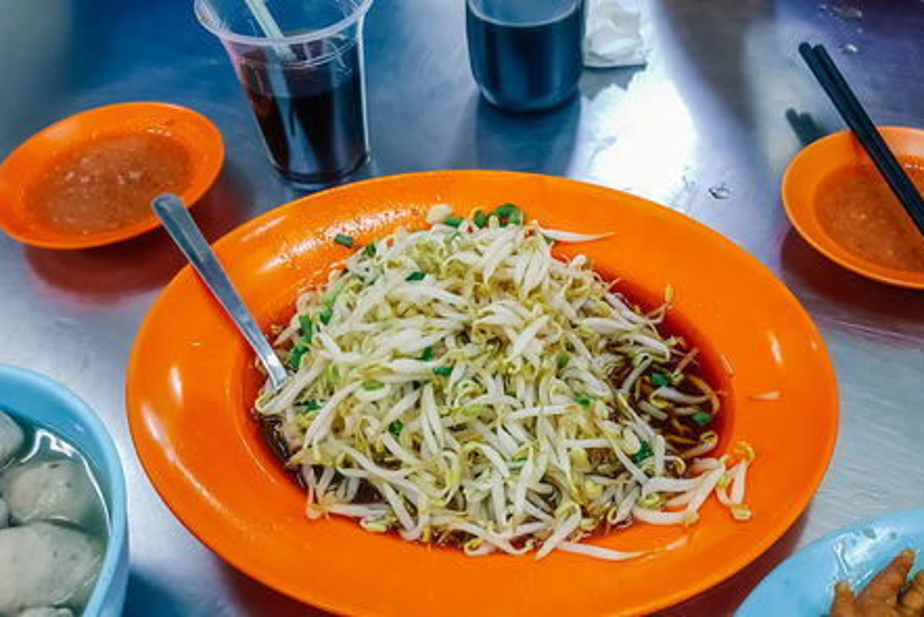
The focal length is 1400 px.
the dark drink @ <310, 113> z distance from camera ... 66.8 cm
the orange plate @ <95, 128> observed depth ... 71.0 cm
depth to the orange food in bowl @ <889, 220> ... 64.9 cm
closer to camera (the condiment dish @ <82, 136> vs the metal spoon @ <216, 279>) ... The metal spoon
